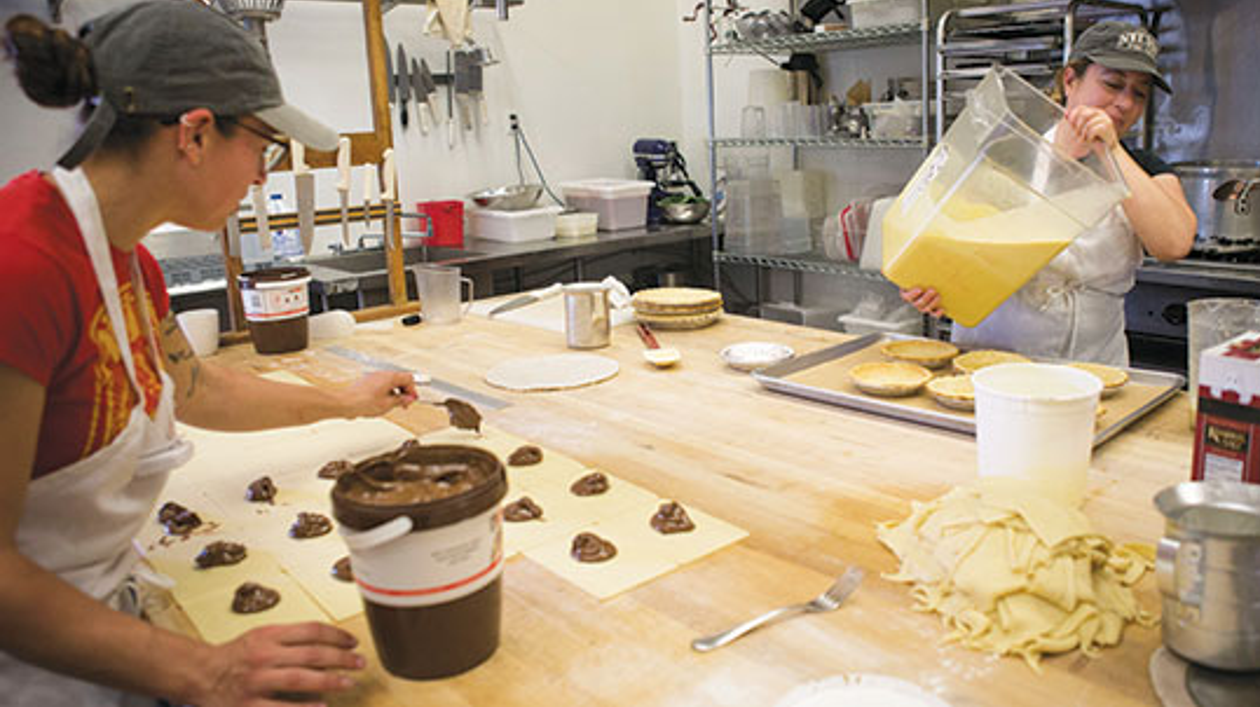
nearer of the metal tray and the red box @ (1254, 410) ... The red box
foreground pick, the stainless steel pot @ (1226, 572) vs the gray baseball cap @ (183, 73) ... The stainless steel pot
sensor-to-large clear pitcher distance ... 1.8 meters
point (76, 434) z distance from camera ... 1.2 meters
